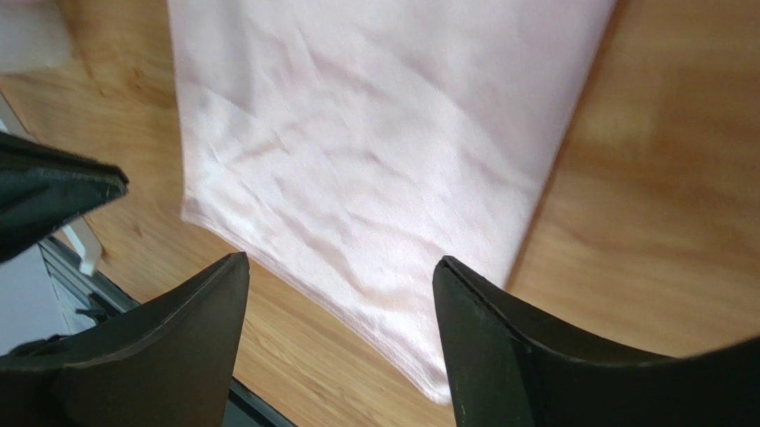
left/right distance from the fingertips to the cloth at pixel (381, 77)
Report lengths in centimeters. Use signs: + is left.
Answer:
-1.9
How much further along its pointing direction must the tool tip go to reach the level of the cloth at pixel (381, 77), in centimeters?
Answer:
9.7
